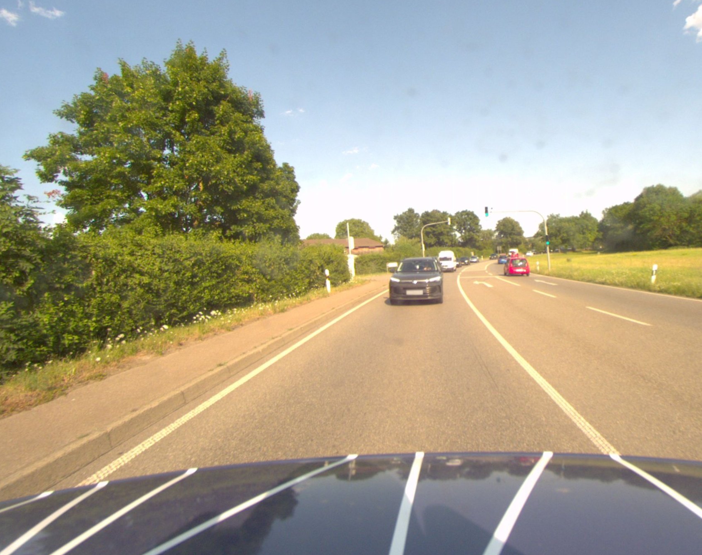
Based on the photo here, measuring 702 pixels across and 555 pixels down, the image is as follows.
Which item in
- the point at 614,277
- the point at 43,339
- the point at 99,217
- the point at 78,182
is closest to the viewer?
the point at 43,339

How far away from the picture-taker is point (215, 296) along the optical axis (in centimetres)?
1087

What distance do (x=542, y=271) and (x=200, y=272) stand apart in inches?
1103

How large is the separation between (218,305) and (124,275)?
9.76 ft

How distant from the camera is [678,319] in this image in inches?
310

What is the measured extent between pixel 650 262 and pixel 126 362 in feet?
97.5

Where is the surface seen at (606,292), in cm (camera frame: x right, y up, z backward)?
(1077, -63, -1423)

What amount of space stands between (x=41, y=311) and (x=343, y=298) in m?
10.4

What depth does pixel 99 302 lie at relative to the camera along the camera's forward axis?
7742mm

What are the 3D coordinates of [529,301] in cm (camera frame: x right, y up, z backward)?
(654, -88, -1277)

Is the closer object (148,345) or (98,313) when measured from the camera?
(98,313)

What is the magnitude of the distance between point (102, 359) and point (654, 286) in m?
17.1

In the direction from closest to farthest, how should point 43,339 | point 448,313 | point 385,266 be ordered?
point 43,339
point 448,313
point 385,266

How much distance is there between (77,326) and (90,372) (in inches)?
57.8

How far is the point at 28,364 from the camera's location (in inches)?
239

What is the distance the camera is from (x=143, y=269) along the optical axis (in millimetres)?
8852

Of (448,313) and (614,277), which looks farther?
(614,277)

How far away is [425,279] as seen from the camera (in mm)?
12828

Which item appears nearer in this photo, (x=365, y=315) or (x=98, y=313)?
(x=98, y=313)

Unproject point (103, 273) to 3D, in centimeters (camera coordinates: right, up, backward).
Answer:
(-428, 10, -776)

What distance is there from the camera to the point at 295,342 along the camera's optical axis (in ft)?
27.2

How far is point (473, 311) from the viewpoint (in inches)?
444

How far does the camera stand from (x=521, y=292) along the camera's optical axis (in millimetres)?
15698
